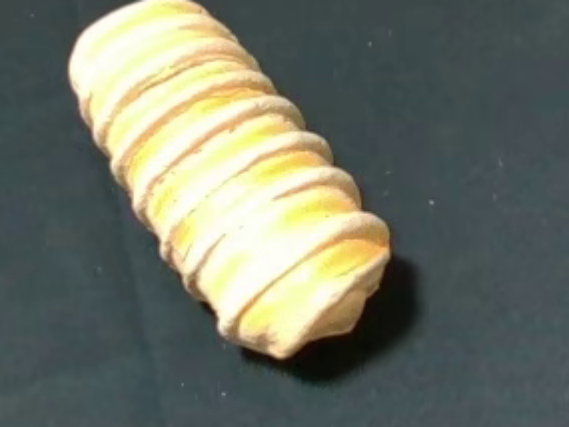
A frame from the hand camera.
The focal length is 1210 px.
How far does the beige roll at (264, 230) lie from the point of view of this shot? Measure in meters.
approx. 0.359 m
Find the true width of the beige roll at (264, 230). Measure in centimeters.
approx. 6.3 cm
